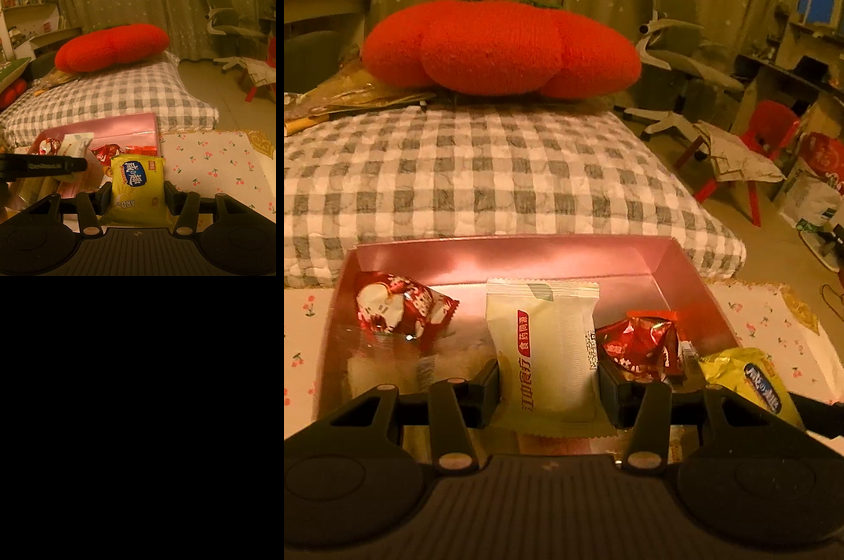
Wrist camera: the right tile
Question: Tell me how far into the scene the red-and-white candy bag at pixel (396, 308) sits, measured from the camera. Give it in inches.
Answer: roughly 7.0 in

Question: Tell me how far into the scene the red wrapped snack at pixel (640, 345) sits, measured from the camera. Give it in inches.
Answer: roughly 7.3 in

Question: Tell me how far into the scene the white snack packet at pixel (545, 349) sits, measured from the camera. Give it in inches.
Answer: roughly 5.9 in

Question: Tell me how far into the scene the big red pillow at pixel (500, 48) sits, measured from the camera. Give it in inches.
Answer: roughly 9.4 in

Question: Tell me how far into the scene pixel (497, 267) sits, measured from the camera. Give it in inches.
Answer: roughly 9.4 in

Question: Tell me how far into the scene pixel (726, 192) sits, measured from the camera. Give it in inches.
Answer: roughly 51.4 in

